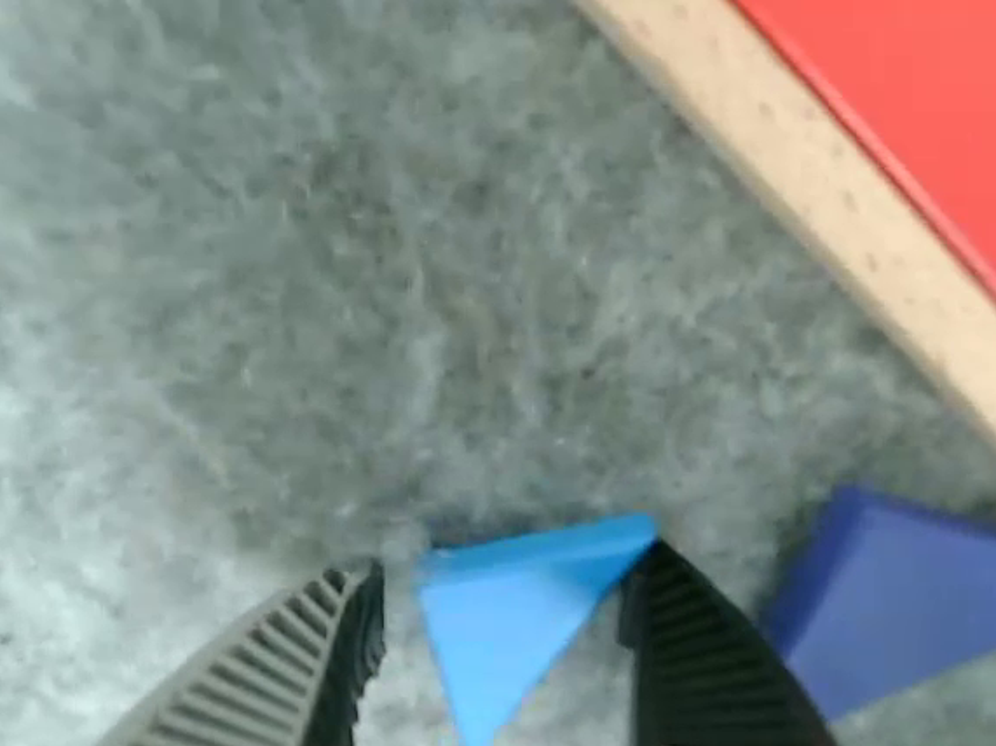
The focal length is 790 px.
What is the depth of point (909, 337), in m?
0.099
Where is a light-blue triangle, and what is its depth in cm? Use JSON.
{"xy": [510, 628], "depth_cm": 11.4}
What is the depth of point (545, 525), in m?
0.117
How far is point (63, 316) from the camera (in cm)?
10.4
